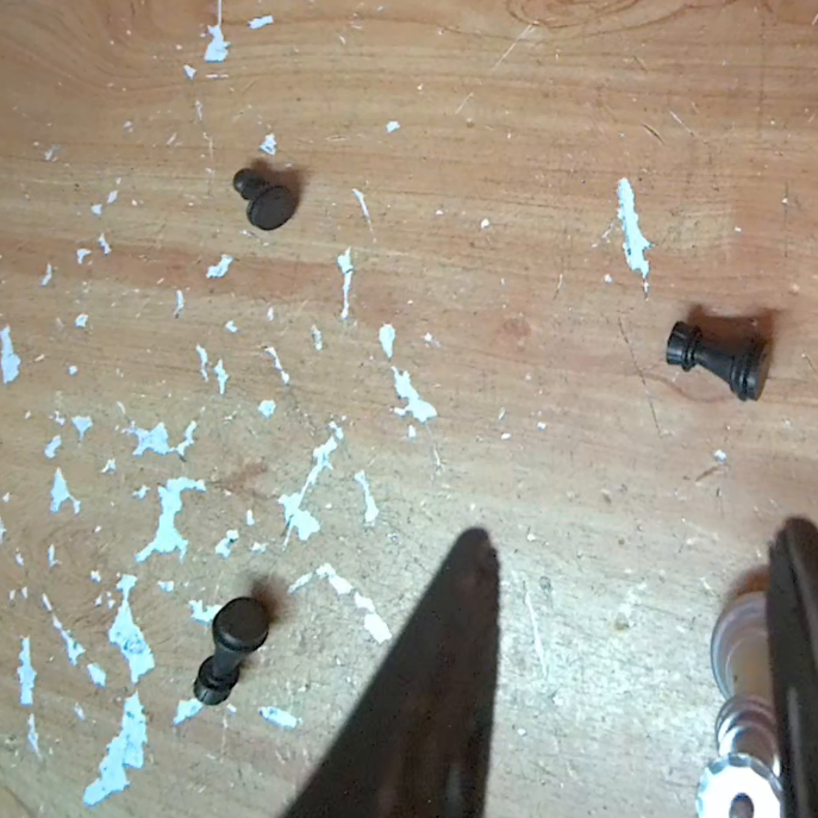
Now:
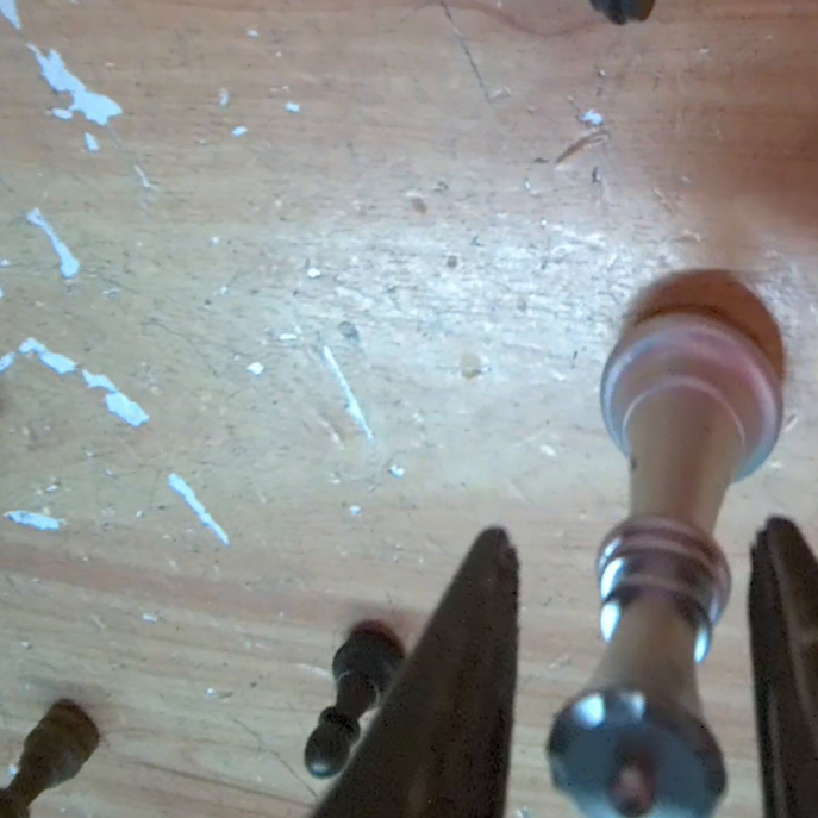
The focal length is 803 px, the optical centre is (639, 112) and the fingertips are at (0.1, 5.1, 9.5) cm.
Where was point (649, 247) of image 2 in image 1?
[747, 545]
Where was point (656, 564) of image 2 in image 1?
[753, 722]
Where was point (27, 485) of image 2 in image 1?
[284, 685]
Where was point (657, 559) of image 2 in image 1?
[754, 719]
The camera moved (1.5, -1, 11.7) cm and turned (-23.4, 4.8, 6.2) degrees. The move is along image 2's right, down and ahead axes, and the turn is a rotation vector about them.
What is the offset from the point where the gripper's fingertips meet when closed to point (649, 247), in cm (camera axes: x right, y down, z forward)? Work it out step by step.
In image 1: (747, 545)
Lens distortion: small, but non-square pixels can throw off triangulation
Depth: about 14.1 cm
Right of the camera: about 0.2 cm
Down from the camera: about 2.2 cm
From the fingertips = (right, down, depth) - fingertips = (0.2, 2.2, 14.1) - (0.1, 5.1, 9.5) = (0.1, -2.9, 4.6) cm
Between the fingers? no
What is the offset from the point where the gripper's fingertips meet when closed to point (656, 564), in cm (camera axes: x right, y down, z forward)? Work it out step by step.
In image 1: (753, 722)
Lens distortion: small, but non-square pixels can throw off triangulation
Depth: about 10.2 cm
Right of the camera: about 0.2 cm
Down from the camera: about 5.4 cm
From the fingertips = (right, down, depth) - fingertips = (0.2, 5.4, 10.2) - (0.1, 5.1, 9.5) = (0.1, 0.3, 0.7) cm
Between the fingers? yes
